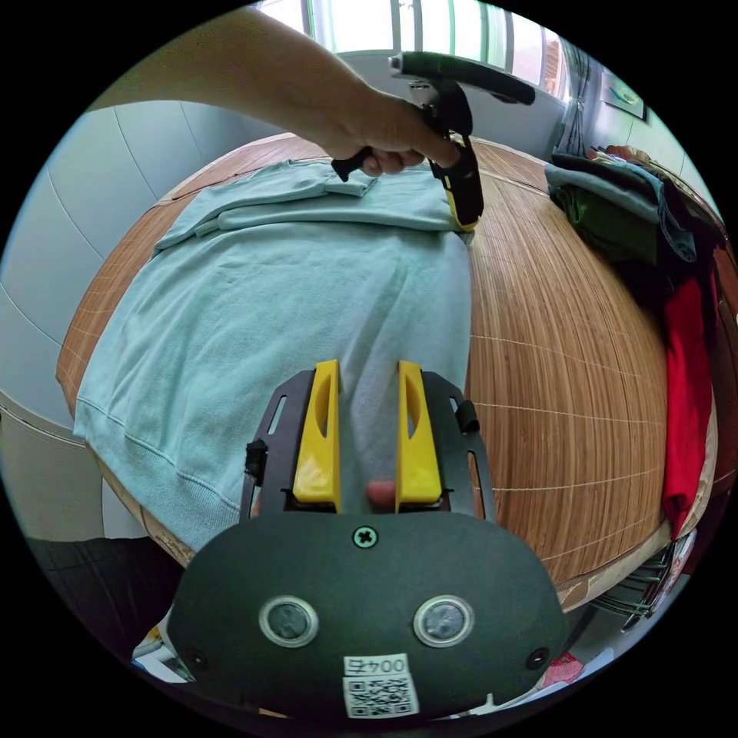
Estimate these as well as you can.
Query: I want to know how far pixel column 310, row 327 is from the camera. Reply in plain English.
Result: Roughly 18.7 cm.
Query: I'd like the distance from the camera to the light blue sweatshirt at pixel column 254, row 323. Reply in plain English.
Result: Roughly 19.0 cm.
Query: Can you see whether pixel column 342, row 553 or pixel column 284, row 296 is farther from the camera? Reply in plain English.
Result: It would be pixel column 284, row 296.
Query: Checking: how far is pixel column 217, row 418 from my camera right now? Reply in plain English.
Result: About 15.0 cm.
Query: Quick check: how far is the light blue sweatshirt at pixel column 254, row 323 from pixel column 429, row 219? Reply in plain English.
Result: It's about 24.1 cm.
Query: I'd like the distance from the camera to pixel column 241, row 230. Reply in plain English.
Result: 24.2 cm from the camera.
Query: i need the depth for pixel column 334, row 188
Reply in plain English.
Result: The depth is 25.6 cm.
